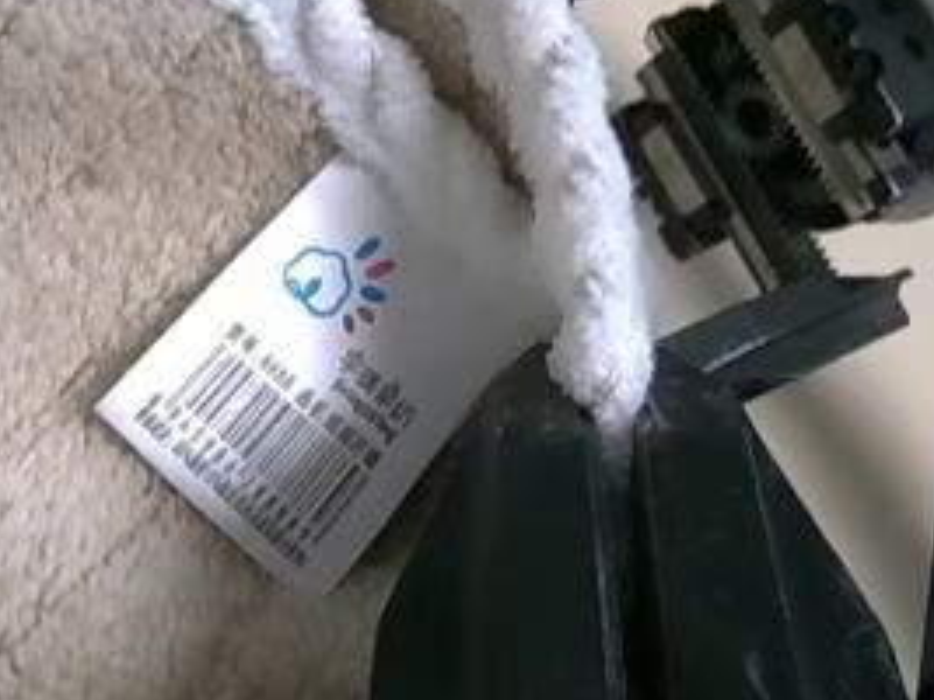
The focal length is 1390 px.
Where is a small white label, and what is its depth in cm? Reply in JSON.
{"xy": [295, 404], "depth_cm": 15.8}
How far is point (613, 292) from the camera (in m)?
0.142
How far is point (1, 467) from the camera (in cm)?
15.2
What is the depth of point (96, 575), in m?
0.151
